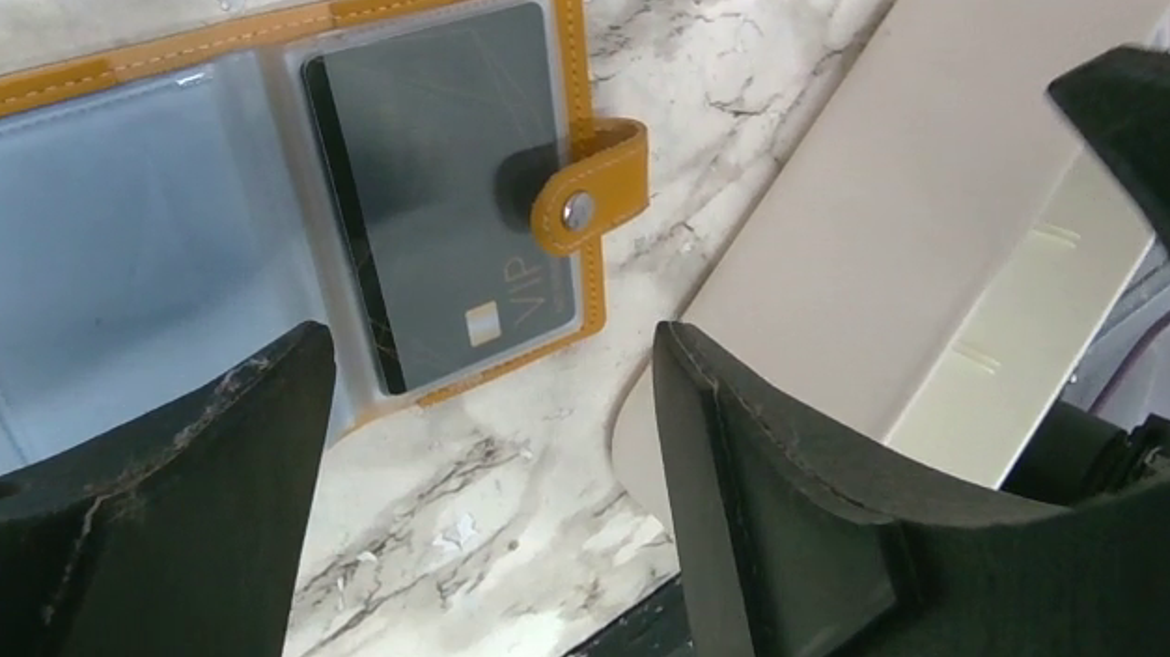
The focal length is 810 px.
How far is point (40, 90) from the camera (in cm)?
13.6
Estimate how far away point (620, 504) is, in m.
0.288
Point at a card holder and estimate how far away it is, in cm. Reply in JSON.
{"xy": [36, 237], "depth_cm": 13.9}
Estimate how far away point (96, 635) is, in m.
0.066
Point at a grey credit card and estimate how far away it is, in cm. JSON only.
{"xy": [431, 97], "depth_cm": 17.3}
